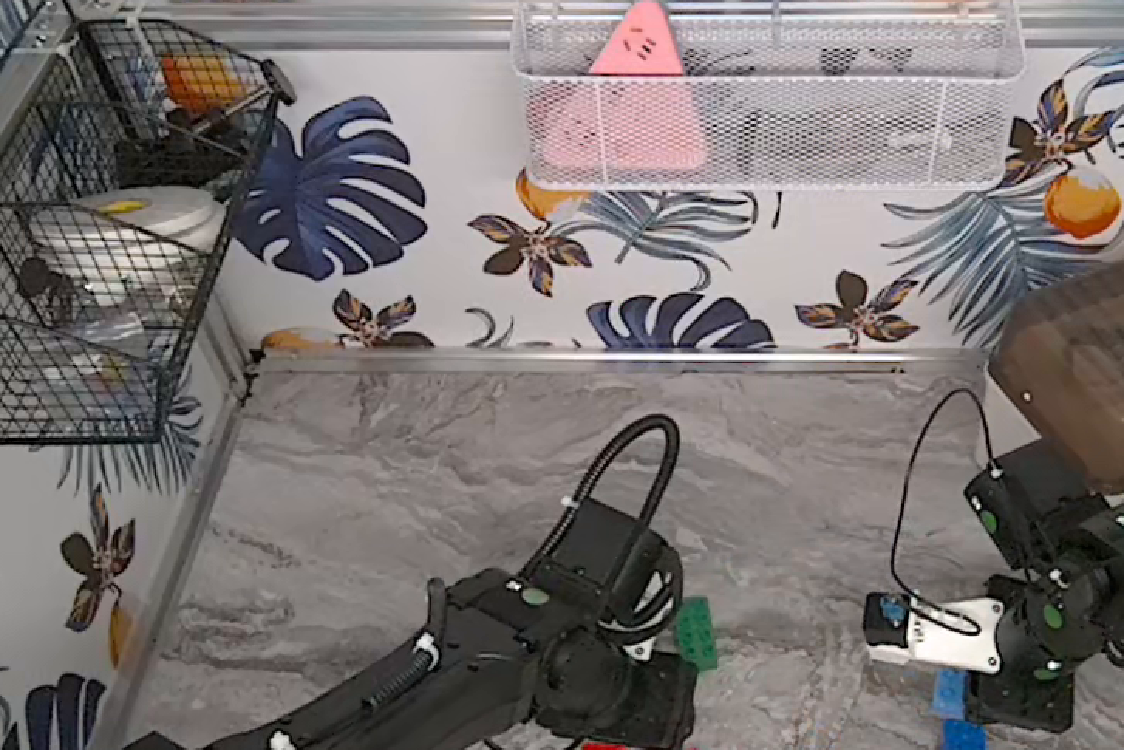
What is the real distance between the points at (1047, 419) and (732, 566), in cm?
31.3
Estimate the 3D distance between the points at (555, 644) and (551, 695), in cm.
4.0
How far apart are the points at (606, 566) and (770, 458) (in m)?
0.478
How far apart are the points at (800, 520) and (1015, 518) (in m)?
0.420
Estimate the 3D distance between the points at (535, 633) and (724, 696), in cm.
39.0
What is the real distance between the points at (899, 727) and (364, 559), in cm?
51.7
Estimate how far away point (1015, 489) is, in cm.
70.7
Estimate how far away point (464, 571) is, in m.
1.074
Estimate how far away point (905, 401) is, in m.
1.210
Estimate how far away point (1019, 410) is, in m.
1.015
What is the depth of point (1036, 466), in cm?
70.8
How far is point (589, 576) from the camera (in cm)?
70.8
